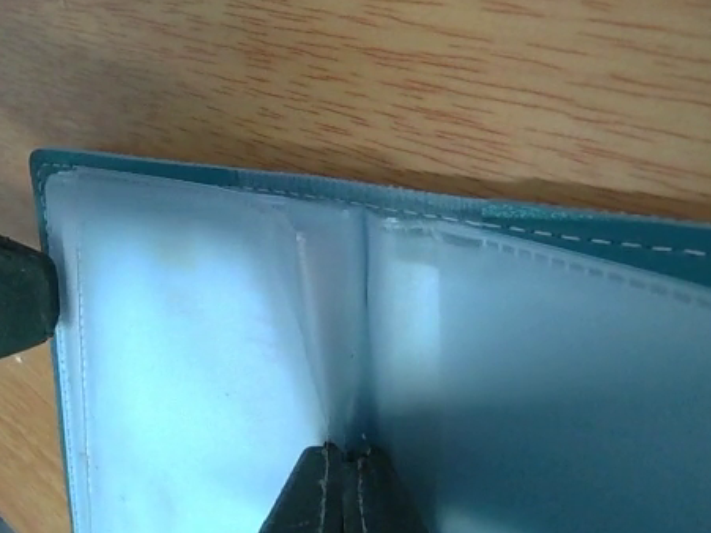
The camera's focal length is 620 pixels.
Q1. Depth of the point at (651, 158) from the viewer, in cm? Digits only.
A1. 6.6

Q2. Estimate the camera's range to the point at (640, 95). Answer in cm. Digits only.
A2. 6.6

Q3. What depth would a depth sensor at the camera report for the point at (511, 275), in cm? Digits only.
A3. 7.6

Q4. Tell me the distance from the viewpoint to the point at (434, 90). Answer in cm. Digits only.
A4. 7.9

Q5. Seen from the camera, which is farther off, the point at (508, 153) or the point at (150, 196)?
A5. point at (150, 196)

